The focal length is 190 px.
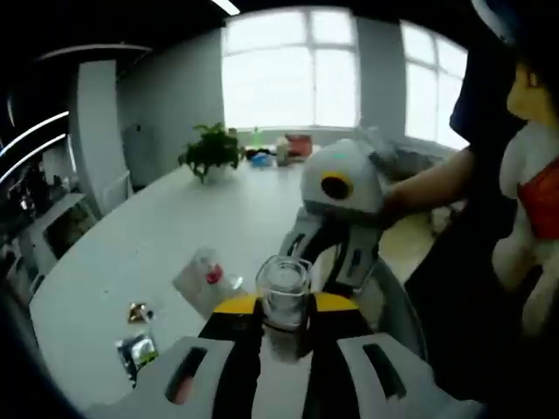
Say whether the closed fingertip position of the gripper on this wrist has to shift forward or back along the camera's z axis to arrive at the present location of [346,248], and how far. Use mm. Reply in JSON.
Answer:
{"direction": "forward", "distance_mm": 34}

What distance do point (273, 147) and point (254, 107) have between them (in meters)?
0.88

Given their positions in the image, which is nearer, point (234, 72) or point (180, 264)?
point (180, 264)

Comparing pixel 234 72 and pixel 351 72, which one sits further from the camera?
pixel 234 72

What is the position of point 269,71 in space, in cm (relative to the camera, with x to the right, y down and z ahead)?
(-18.1, -175.1, 188.3)

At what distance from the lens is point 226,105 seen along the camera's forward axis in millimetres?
2161

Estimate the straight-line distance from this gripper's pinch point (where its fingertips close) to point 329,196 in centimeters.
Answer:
8.0

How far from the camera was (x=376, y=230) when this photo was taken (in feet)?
0.51

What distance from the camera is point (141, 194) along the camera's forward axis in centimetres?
96.1

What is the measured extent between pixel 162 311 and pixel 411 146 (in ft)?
9.19

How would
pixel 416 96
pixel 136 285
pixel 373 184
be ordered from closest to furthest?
1. pixel 373 184
2. pixel 136 285
3. pixel 416 96

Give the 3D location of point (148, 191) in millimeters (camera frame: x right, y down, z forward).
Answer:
(-902, -116, 992)

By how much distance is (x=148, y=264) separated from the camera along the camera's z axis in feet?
1.50

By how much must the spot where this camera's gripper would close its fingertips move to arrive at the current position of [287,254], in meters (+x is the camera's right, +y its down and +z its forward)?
(0.006, -0.008, 0.045)

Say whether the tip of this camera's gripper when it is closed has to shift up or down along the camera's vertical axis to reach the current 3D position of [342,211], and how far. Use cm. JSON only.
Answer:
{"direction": "up", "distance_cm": 4.8}

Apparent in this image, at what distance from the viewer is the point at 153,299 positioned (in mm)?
350

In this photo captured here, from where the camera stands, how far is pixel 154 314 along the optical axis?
0.31 metres

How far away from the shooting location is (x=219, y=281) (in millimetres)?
295

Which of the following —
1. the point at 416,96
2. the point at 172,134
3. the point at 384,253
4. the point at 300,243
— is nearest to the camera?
the point at 300,243

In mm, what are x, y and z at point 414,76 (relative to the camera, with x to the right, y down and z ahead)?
(1732, -1758, 1507)

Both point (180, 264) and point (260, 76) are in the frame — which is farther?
point (260, 76)

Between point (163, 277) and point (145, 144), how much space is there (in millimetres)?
3236

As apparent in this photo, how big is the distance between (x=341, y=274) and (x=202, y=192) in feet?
3.02

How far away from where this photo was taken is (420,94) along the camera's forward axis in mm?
1624

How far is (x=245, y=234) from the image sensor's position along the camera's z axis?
601 millimetres

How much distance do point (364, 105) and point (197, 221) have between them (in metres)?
2.27

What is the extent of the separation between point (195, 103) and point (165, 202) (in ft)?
6.91
